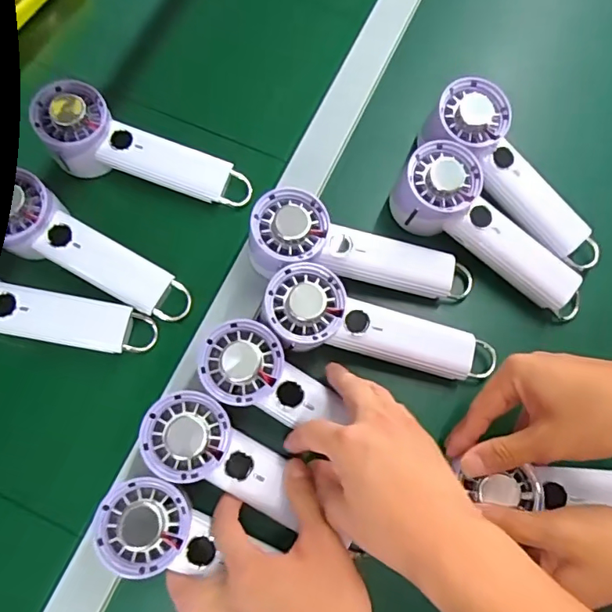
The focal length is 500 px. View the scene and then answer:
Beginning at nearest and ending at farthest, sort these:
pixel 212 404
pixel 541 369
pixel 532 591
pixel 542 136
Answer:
pixel 532 591, pixel 541 369, pixel 212 404, pixel 542 136

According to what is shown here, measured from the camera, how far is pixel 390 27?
684 millimetres

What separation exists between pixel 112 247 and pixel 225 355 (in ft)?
0.51

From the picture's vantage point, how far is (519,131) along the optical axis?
0.72 metres

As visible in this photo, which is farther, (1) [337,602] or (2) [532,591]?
(1) [337,602]

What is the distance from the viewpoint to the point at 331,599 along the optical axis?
0.30m

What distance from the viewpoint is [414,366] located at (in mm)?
417

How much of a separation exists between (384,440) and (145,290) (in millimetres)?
248

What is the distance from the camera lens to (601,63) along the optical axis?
631 mm

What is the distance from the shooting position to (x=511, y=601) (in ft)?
0.80

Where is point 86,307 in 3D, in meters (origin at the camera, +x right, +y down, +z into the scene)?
(-0.188, 0.001, 0.428)

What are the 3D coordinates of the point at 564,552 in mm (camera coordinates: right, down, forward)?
(160, 152, 308)

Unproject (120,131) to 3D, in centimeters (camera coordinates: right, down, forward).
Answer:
(-16.8, -15.8, 45.4)

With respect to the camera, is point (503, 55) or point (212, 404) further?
point (503, 55)

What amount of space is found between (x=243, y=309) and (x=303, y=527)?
0.20 m

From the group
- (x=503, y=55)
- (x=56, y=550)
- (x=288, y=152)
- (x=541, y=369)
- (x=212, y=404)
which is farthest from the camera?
(x=288, y=152)

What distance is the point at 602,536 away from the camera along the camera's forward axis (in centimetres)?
30.1

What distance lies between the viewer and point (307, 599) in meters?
0.30

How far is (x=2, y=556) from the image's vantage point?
46.4cm

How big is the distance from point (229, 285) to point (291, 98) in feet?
2.90

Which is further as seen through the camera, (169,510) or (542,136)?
(542,136)

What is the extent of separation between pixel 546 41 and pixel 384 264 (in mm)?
432

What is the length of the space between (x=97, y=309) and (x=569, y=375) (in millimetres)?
367
